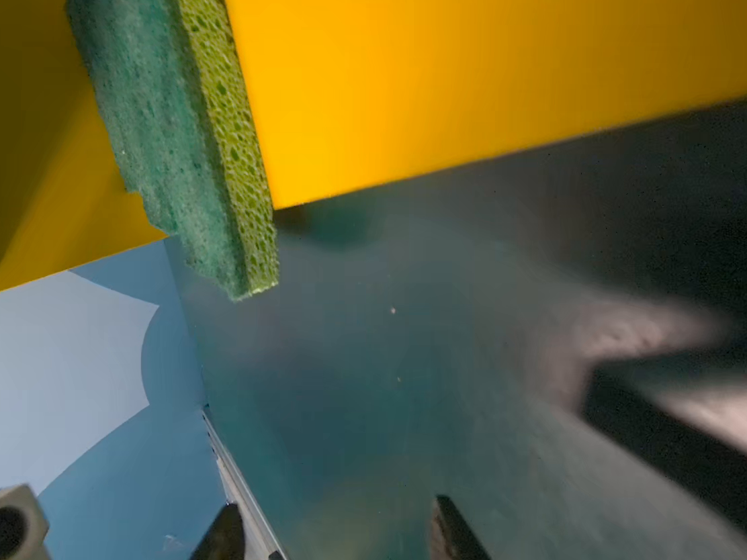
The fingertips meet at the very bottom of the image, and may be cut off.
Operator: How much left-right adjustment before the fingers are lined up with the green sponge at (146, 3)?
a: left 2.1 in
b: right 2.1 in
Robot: a
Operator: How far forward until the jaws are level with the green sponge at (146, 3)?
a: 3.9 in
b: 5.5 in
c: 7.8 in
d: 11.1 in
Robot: a
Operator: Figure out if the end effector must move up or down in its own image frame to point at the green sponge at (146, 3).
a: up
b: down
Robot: a
